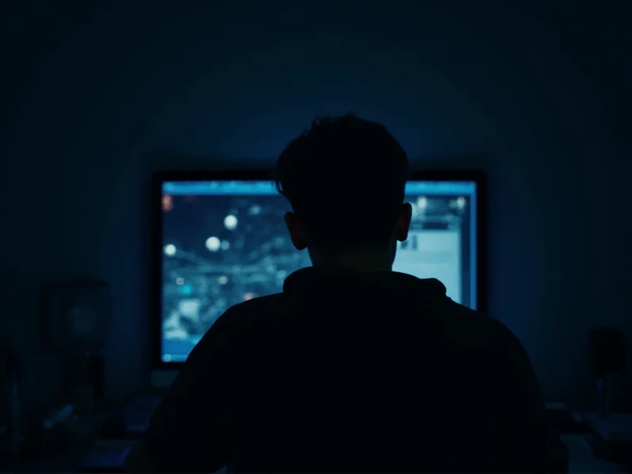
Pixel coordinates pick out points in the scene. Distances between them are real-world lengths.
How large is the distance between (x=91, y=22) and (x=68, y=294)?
1011 millimetres

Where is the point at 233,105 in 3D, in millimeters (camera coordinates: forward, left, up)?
(1824, 307, 490)

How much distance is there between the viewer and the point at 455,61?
1.81 m

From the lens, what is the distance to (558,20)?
1803 mm

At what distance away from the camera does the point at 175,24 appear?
1818 millimetres

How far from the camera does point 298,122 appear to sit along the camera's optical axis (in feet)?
5.97

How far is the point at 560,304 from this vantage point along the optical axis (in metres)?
1.81

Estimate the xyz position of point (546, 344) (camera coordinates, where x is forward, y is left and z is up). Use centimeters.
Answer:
(182, -86, -40)

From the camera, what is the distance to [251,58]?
1.82 meters

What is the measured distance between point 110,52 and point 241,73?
497mm

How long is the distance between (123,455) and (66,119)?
121cm

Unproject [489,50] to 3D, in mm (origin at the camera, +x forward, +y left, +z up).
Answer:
(1807, -638, 690)

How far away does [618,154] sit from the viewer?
5.91ft

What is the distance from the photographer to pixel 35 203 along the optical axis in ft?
6.01

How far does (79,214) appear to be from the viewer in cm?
183

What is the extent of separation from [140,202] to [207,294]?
46 centimetres

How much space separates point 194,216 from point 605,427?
1.48 m

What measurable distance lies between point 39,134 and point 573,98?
78.2 inches
